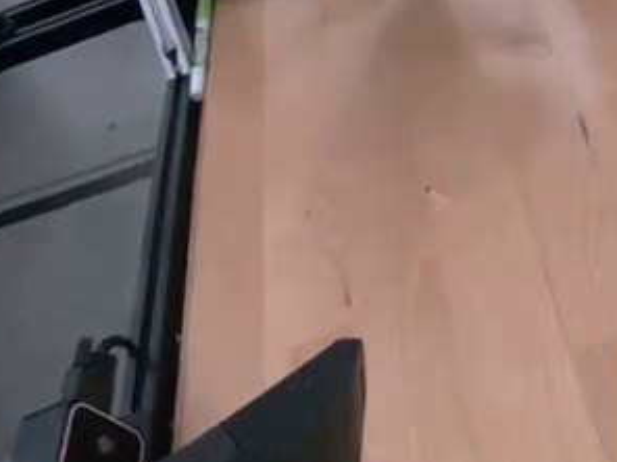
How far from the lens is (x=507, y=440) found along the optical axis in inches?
10.15

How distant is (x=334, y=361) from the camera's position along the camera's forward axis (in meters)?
0.094

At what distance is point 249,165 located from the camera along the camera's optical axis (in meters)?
0.440

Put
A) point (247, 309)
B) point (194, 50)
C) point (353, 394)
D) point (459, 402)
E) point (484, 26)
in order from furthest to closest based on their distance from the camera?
1. point (194, 50)
2. point (484, 26)
3. point (247, 309)
4. point (459, 402)
5. point (353, 394)

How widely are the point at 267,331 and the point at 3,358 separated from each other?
5.038 feet

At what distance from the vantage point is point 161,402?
34.9 cm

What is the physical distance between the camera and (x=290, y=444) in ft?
0.230

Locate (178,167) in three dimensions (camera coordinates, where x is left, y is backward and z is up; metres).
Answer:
(0.082, -0.465, 0.041)

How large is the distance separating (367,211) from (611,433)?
178 mm

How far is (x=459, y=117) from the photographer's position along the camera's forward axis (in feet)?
1.265

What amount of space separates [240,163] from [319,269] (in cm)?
11.6

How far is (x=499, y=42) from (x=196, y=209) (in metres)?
0.214

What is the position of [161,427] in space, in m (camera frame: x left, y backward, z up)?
(0.069, -0.339, -0.095)

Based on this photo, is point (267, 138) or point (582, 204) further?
point (267, 138)

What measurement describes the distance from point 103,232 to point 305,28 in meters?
1.424

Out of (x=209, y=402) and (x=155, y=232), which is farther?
(x=155, y=232)

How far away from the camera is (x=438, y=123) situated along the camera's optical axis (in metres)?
0.389

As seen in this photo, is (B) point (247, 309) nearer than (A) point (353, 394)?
No

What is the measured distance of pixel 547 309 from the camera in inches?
11.25

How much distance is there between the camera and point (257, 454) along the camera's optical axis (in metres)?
0.068

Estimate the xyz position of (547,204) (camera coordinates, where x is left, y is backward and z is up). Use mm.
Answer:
(-118, -320, 13)

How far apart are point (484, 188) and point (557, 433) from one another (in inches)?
5.47

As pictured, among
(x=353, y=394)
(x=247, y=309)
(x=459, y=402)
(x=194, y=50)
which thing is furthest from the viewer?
(x=194, y=50)
